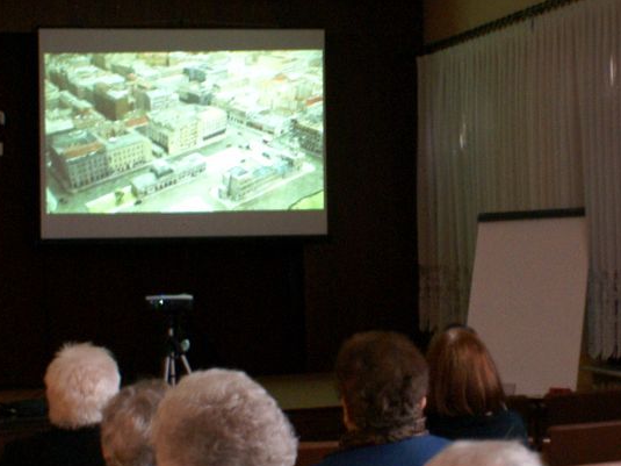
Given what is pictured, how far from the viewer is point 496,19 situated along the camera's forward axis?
29.2 feet

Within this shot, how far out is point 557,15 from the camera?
789cm

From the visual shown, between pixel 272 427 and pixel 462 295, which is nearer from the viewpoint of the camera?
pixel 272 427

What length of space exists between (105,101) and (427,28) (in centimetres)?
255

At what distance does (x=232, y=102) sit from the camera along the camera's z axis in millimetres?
9500

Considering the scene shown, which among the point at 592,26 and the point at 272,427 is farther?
the point at 592,26

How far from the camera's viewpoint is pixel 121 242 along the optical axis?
9.41 metres

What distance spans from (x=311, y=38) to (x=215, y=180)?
1.21 meters

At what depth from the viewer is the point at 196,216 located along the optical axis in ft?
31.1

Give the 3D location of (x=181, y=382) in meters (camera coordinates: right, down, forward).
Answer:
(-0.24, 0.28, 2.48)

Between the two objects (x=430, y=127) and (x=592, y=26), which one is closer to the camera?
(x=592, y=26)

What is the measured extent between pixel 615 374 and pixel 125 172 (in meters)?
3.82

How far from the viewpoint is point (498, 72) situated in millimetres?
8679

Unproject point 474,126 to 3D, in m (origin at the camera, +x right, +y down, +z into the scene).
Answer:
(1.11, -0.72, 9.05)

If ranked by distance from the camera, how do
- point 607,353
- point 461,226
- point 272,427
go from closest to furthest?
point 272,427
point 607,353
point 461,226

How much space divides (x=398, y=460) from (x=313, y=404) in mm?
5283

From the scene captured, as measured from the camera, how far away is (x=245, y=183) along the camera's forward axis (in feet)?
31.3

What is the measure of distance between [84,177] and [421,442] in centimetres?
674

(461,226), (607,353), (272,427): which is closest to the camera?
(272,427)

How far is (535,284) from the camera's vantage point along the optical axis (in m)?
7.91

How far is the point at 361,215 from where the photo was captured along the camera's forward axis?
1026 centimetres

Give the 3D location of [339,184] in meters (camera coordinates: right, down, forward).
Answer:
(0.22, -0.37, 10.25)

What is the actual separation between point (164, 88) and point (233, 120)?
53 centimetres
